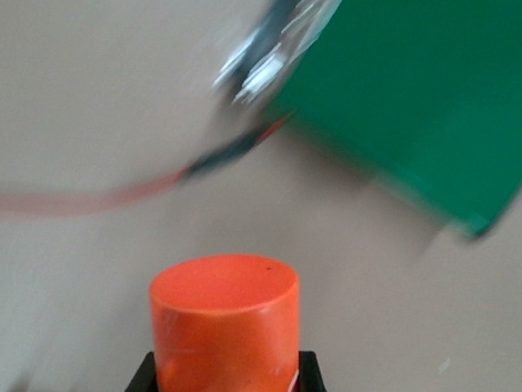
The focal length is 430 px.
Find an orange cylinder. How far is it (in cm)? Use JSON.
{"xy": [224, 309], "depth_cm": 11.6}
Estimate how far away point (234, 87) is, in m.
0.28
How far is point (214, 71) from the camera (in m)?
0.28
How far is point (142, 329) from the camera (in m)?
0.32
